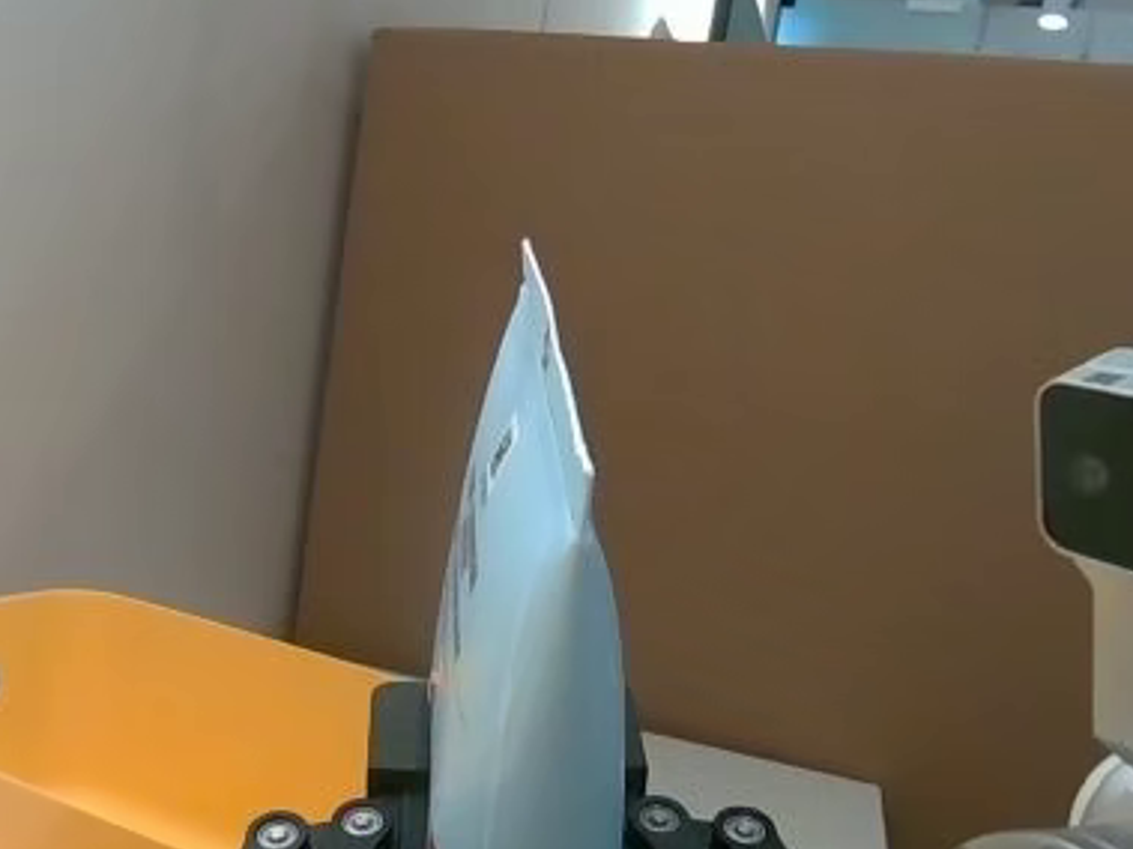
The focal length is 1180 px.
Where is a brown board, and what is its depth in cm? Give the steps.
Location: (826, 264)
Opposite edges: (835, 768), (881, 55)
Size in the image = √((881 - 835)² + (768 - 55)²) = 714 px
Physical size ≈ 50.9 cm
Distance = focal length × physical size / size in the image = 1180 × 50.9 / 714 = 84.1 cm
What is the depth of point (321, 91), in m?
0.900
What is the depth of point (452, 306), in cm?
93.8
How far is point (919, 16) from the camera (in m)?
3.977
